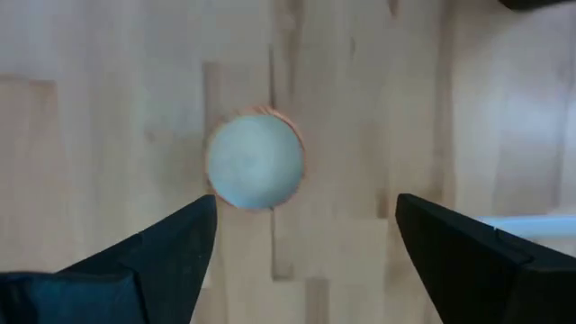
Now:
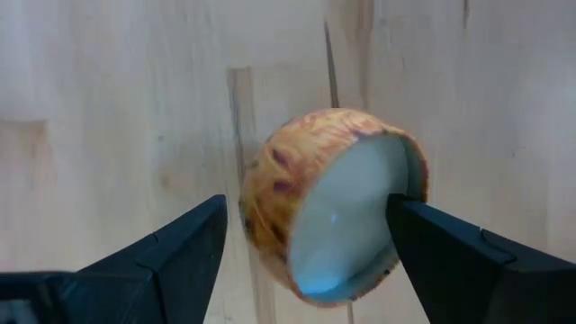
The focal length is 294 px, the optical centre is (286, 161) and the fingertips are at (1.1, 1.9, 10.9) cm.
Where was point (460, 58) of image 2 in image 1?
[348, 74]
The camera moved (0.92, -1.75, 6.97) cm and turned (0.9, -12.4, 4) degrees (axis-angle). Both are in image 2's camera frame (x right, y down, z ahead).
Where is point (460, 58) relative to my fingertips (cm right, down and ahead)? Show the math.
In image 1: (348, 74)
Lens distortion: small
Corrected for the turn = (348, 74) rotated by (-0.9, 12.4, -4) degrees = (412, 66)
Disparity in x = 412 - 460 = -48 px
Pixels from centre = 412 - 286 = 126 px
Depth = (focal length * move right - pixels from centre * move ahead) / disparity = (294 * 0.92 - 126 * 6.97) / (-48) = (270.48 - 878.22) / (-48) = -607.74 / (-48) = 12.7 cm
Right of the camera = (x - centre x) * depth / focal length = (460 - 286) * 12.7 / 294 = 7.5 cm
Down from the camera = (y - centre y) * depth / focal length = (58 - 161) * 12.7 / 294 = -4.4 cm
Offset = (right, down, depth) - fingertips = (7.5, -4.4, 12.7) - (1.1, 1.9, 10.9) = (6.4, -6.3, 1.8) cm
Between the fingers? no
